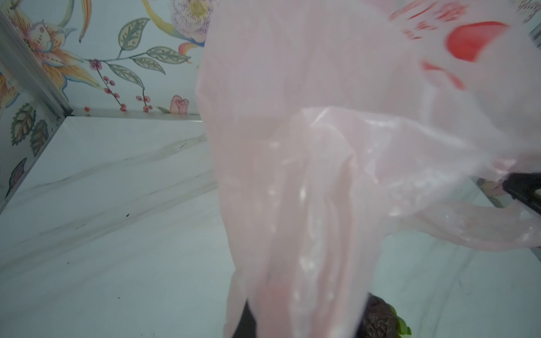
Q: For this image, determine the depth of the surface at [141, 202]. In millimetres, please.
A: 367
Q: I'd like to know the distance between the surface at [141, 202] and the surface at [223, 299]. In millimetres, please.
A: 228
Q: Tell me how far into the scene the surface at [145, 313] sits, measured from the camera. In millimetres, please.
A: 279
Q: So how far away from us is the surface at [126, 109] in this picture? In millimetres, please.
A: 514
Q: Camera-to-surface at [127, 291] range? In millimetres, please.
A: 289
